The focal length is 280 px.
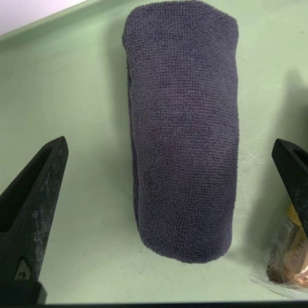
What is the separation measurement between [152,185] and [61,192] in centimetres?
7.1

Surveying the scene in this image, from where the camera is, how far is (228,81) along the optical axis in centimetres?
13.7

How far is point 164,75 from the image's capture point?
0.127 meters

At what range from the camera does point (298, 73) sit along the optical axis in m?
0.172

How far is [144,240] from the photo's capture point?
0.474ft

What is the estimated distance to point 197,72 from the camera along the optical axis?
0.413 feet

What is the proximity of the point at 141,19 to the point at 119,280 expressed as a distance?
156 mm

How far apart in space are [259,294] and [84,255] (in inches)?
4.62

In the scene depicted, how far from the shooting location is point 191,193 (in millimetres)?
129

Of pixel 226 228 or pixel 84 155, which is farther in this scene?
pixel 84 155

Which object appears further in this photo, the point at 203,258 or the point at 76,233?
the point at 76,233

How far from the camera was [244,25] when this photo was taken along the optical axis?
0.562 feet

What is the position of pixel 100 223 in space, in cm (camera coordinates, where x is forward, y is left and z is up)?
(17.8, 3.5, -4.5)

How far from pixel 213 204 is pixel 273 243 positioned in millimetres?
67

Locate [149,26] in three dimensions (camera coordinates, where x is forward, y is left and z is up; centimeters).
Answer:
(13.1, 0.2, 6.1)

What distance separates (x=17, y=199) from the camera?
3.33 inches

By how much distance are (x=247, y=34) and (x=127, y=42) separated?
0.081 metres

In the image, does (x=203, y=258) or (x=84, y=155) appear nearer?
(x=203, y=258)

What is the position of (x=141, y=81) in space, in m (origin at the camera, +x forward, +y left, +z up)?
(0.133, 0.006, 0.035)

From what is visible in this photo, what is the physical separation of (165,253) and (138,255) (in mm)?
48

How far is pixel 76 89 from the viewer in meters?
0.174
